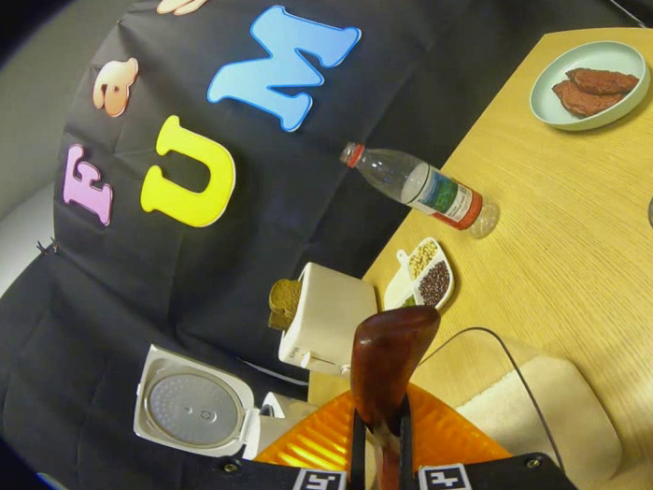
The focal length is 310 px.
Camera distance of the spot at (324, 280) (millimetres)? 580 mm
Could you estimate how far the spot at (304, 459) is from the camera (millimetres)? 75 mm
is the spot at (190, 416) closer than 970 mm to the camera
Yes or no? yes
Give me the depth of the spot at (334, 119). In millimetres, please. 665 mm
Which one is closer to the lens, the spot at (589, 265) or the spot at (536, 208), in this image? the spot at (589, 265)
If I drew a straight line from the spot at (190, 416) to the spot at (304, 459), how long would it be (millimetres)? 557 mm
